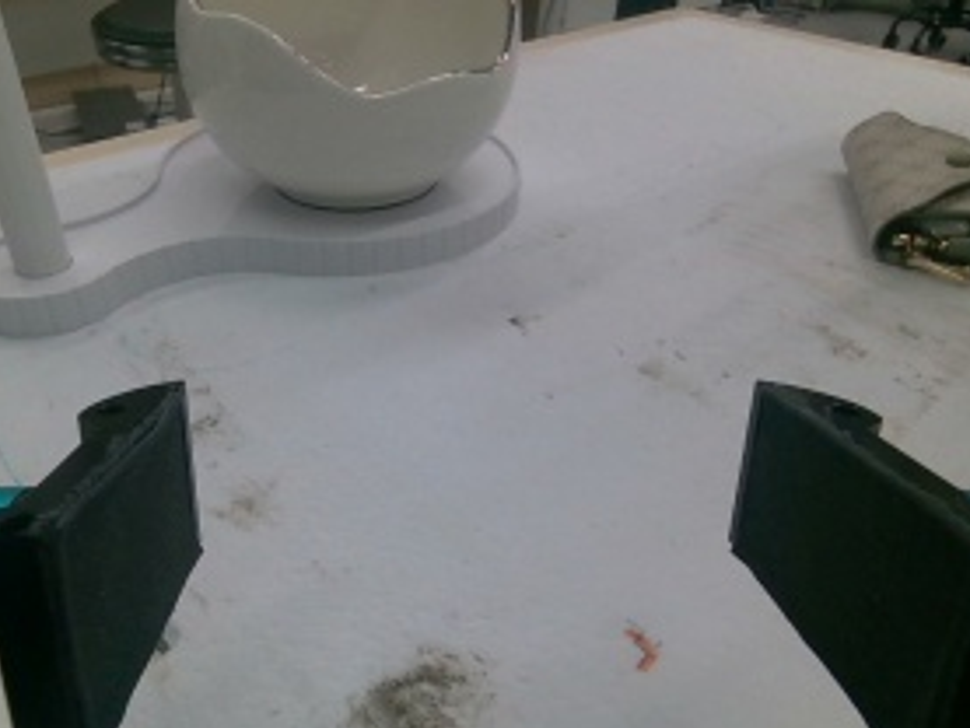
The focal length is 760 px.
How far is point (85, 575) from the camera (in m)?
0.07
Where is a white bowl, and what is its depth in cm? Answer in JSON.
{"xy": [351, 92], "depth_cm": 26.1}
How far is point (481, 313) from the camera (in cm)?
28.5
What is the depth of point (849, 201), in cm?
36.8
